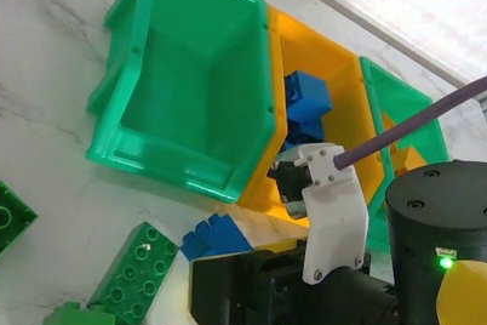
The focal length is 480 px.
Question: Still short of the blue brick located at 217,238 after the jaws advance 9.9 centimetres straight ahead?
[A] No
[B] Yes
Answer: B

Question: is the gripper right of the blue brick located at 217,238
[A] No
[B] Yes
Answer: A

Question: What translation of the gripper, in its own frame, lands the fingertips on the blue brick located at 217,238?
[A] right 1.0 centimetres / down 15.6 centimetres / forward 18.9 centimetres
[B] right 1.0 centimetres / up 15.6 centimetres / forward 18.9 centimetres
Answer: A

